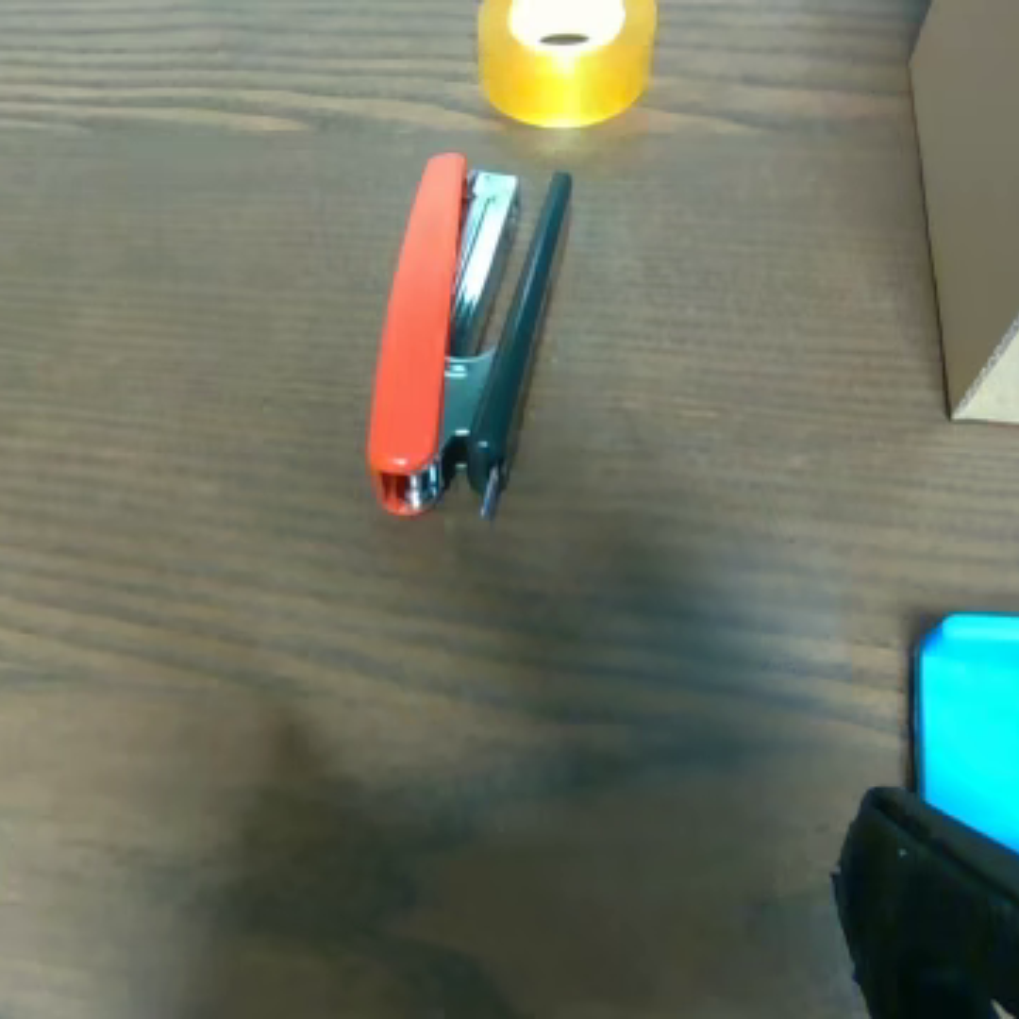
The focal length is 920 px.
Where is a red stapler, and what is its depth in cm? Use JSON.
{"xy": [451, 383], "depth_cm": 20.6}
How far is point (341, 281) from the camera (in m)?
0.252
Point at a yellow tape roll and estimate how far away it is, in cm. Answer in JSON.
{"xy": [564, 46], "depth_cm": 25.5}
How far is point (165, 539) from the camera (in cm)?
21.7
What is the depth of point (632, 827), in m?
0.174
